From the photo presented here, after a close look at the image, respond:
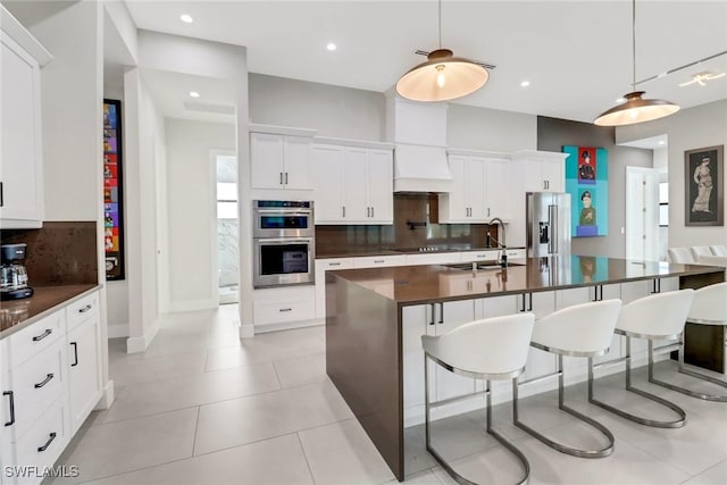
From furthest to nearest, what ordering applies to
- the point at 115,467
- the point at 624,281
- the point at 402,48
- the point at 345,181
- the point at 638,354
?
1. the point at 345,181
2. the point at 402,48
3. the point at 638,354
4. the point at 624,281
5. the point at 115,467

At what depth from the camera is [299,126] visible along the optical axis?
473cm

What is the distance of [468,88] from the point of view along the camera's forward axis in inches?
94.0

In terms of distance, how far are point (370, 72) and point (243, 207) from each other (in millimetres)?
2413

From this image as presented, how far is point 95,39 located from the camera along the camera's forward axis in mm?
2342

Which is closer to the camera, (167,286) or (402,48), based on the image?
(402,48)

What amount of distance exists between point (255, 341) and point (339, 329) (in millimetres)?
1661

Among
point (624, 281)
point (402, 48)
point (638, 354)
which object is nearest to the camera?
point (624, 281)

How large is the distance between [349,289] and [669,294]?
2.03m

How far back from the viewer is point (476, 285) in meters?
2.02

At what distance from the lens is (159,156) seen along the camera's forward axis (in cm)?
477

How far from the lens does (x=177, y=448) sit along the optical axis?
1973 mm

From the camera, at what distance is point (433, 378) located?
7.18 ft

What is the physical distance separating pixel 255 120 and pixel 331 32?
1539mm

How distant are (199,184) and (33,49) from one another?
3291 mm

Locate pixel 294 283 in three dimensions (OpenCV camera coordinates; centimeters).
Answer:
(-84, 50, 420)

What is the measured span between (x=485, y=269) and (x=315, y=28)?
2.96 meters

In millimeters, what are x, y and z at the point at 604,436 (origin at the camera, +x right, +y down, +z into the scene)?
(1422, 1144, 2020)

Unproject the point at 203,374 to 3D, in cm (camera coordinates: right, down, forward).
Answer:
(-138, 114, 297)

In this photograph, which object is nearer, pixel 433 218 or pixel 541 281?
pixel 541 281

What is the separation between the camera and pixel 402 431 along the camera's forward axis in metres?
1.70

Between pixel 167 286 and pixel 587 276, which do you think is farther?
pixel 167 286

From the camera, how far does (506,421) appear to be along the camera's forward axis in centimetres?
219
